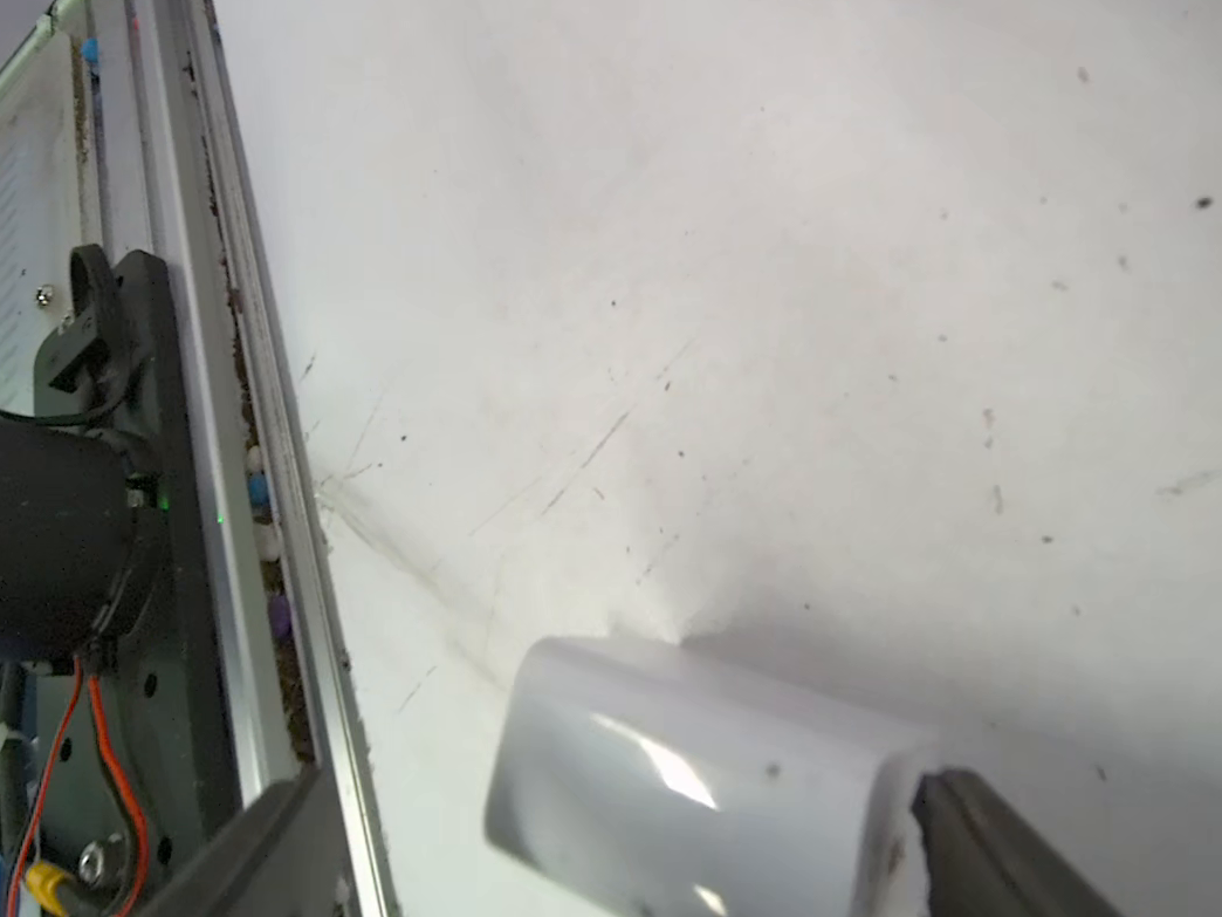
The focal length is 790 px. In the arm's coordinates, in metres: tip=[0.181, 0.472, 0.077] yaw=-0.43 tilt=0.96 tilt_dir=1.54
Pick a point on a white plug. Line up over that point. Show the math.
White plug: pixel (701, 828)
Spot straight below the gripper: (635, 815)
Offset right in the picture ~ 0.009 m
Offset up in the picture ~ 0.000 m
Picture right, in the arm's axes = (cos(yaw), sin(yaw)) = (cos(-0.43), sin(-0.43)) = (0.909, -0.417)
Picture up, in the arm's axes = (-sin(yaw), cos(yaw)) = (0.417, 0.909)
Move = offset right * picture right + offset up * picture up = 0.009 * (0.909, -0.417) + 0.000 * (0.417, 0.909) = (0.008, -0.004) m
Goal = tip + move = (0.181, 0.472) + (0.008, -0.004) = (0.189, 0.468) m
Length of the move = sqrt(0.008**2 + (-0.004)**2) = 0.009 m
Lined up before the move (within 0.02 m)? 0.009 < 0.02, so yes
